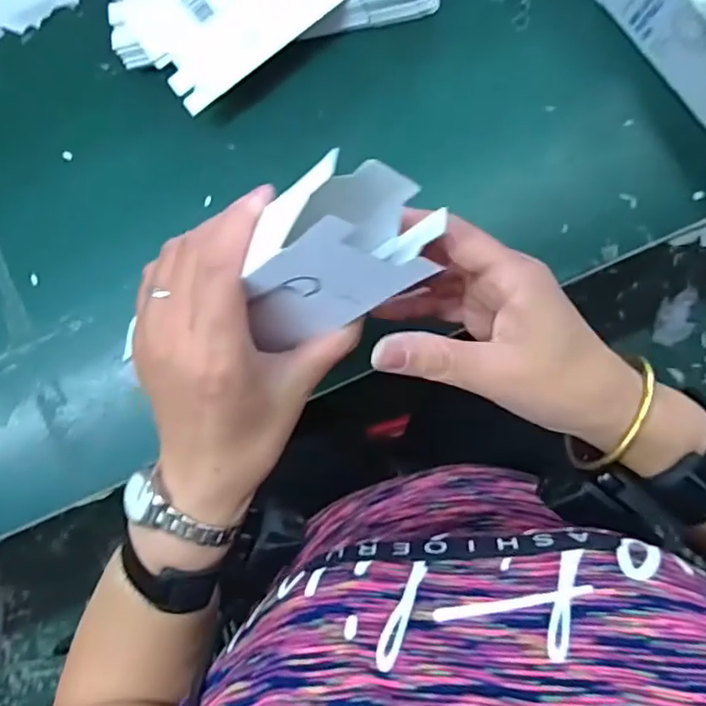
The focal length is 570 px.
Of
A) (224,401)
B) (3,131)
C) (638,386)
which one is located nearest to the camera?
(224,401)

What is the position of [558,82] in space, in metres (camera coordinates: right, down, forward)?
(0.148, -0.199, 0.414)

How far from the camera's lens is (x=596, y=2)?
16.06 inches

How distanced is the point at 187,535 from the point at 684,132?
415mm

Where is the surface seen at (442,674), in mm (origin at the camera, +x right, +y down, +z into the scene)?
(30, 112, 217)

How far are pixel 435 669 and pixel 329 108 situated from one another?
0.380 meters

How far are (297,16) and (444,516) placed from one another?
361 mm

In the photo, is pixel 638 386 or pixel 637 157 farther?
pixel 637 157

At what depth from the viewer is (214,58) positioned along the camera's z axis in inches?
15.76

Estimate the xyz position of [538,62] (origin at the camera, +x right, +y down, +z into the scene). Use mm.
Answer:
(134, -216, 415)

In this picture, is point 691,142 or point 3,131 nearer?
point 691,142

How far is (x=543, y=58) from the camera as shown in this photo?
0.414 metres

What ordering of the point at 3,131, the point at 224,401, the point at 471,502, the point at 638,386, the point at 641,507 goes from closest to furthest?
the point at 224,401 < the point at 638,386 < the point at 641,507 < the point at 471,502 < the point at 3,131

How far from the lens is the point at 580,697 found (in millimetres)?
204

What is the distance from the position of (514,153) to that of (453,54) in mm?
88

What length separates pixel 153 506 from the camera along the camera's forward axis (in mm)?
294

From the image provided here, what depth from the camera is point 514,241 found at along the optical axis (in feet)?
1.434

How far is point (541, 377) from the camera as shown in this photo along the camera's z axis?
0.273 m

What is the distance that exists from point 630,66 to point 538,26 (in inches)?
2.80

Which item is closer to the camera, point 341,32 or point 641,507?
point 641,507

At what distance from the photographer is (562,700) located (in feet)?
0.670

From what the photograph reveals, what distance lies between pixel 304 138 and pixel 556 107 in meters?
0.189

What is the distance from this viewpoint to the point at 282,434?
0.294 meters
